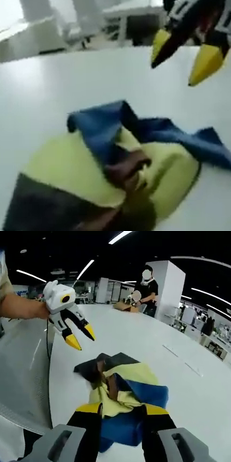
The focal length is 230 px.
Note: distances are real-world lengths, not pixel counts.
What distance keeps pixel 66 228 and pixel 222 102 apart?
32.7 centimetres

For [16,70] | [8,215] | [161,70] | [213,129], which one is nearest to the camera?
[8,215]

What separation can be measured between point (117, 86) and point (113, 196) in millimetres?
324

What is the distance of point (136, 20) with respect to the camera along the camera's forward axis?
2371mm

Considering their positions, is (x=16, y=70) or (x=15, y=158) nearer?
(x=15, y=158)

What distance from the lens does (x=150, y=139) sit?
30.7 cm

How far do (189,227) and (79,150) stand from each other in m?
0.149

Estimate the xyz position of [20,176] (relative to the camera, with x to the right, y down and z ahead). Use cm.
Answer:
(-10.7, 6.8, 23.6)

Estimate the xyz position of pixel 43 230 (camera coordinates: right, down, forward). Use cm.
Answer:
(-6.2, 10.0, 17.4)

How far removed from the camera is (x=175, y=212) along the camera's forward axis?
216 millimetres

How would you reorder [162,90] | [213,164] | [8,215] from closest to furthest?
[8,215]
[213,164]
[162,90]

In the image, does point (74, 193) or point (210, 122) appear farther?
point (210, 122)

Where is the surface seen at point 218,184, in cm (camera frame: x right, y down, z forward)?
(12.0, 7.5, 23.4)

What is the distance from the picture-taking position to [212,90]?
1.347 feet

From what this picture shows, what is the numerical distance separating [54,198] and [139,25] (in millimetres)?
2503

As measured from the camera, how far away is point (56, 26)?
335.5 cm

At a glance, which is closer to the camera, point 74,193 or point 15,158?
point 74,193

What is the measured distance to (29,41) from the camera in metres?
3.011

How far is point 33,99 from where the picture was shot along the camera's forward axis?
1.746 ft

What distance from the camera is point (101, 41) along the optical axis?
2804 millimetres

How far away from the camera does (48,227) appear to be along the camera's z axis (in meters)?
0.175

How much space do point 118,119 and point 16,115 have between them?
0.964ft
